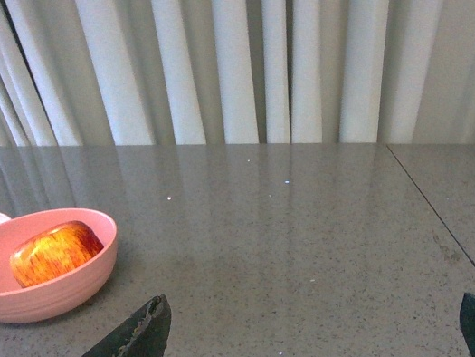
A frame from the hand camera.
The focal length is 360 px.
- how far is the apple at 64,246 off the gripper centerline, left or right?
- My estimate is 18.5 centimeters to the left.
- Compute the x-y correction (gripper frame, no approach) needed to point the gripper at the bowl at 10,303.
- You'd move 19.4 centimeters to the left and 10.5 centimeters down.
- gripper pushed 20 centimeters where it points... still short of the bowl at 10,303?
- No
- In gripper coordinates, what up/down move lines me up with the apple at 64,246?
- Move 9.8 centimeters down.
